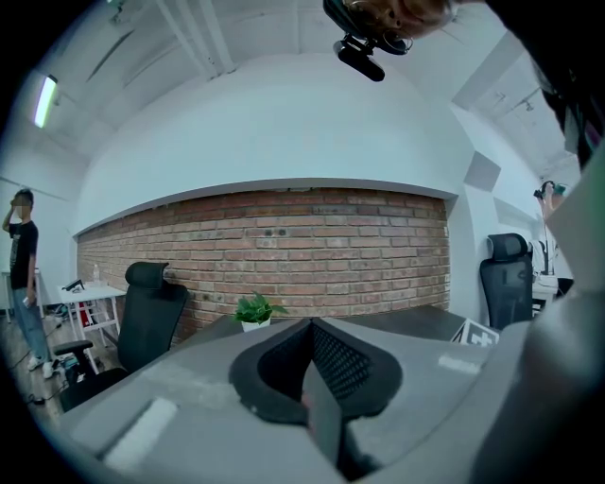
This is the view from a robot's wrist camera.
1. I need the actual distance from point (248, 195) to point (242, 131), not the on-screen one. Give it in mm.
365 millimetres
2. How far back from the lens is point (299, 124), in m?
0.626 metres
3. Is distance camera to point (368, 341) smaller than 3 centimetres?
nope
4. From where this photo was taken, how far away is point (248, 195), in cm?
73.7 centimetres
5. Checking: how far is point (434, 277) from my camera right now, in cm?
66.4 centimetres
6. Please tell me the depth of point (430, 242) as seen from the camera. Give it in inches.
27.0 inches
